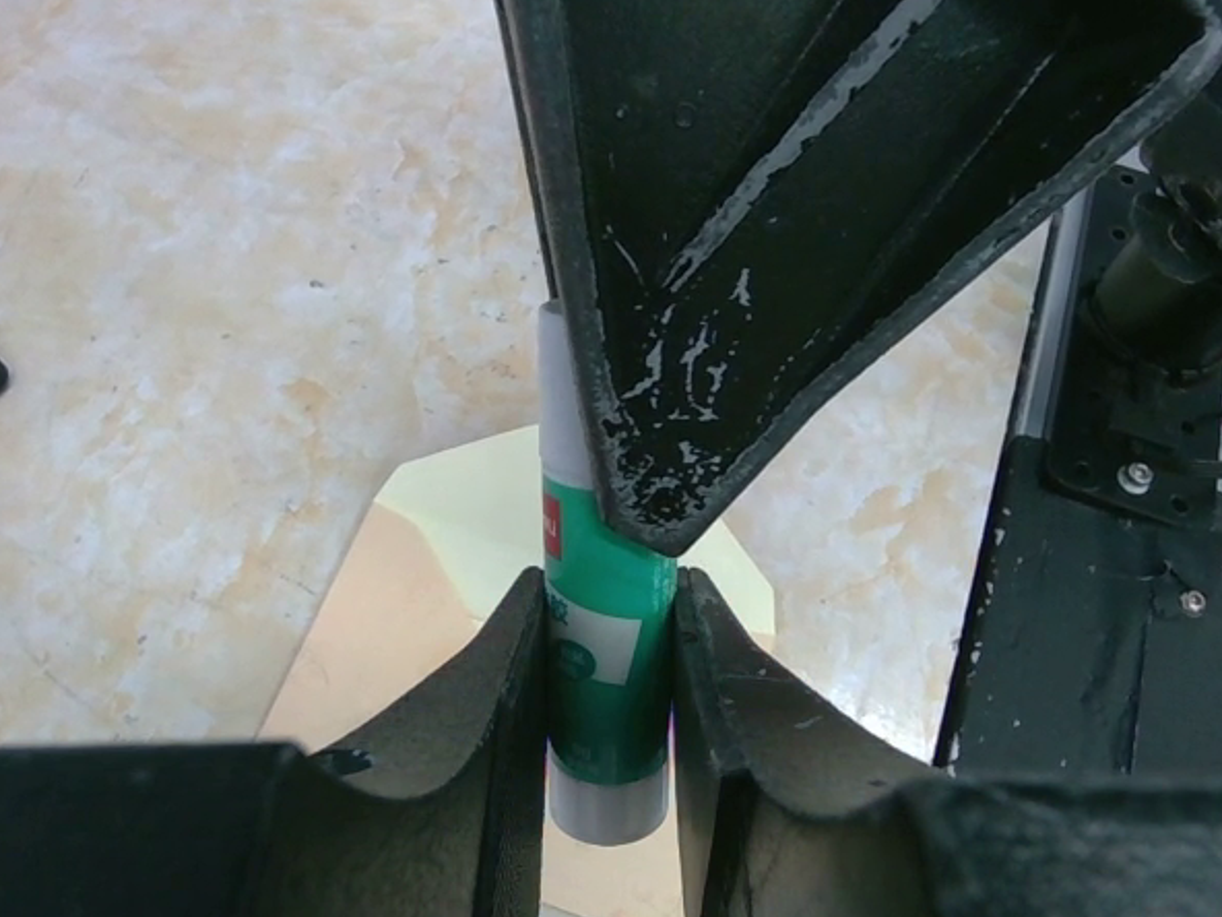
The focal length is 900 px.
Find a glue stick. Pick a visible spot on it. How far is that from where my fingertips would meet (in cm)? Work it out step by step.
Where the fingertips would meet: at (615, 593), depth ≈ 14.9 cm
Glue stick: at (609, 579), depth ≈ 12.1 cm
Ahead = object depth − fingertip depth = 12.1 − 14.9 = -2.8 cm
Right of the fingertips ≈ -0.1 cm
Down from the fingertips ≈ -0.6 cm
Straight-line distance = √(ahead² + right² + down²) = √((-2.8)² + (-0.1)² + (-0.6)²) = 2.9 cm
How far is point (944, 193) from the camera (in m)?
0.088
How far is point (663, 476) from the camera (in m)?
0.106
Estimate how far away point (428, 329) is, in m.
0.386
